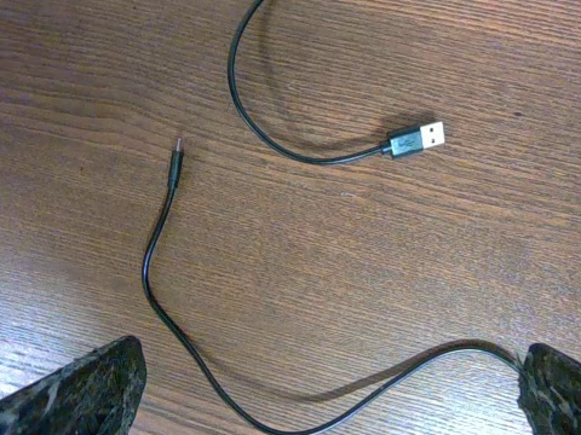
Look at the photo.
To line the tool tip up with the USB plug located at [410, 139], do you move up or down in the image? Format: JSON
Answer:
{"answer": "up"}
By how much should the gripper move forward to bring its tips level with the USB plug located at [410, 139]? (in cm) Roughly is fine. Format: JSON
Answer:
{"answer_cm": 13}
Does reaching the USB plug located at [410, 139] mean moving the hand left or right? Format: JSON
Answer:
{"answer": "right"}
